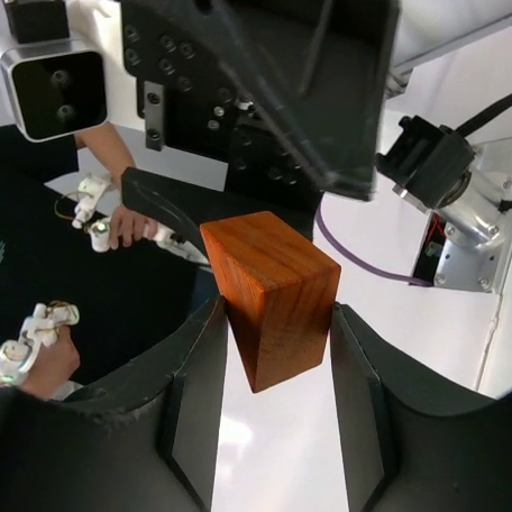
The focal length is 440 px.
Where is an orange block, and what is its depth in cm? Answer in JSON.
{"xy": [279, 282], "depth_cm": 12.6}
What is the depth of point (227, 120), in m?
0.21
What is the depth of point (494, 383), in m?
0.44
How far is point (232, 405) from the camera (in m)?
0.80
